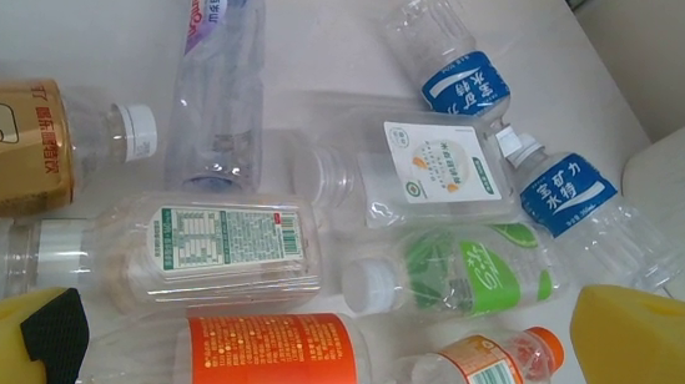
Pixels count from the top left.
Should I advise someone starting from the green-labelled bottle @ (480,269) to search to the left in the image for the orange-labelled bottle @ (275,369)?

yes

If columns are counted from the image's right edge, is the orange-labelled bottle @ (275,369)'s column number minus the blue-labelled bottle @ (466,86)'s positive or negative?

positive

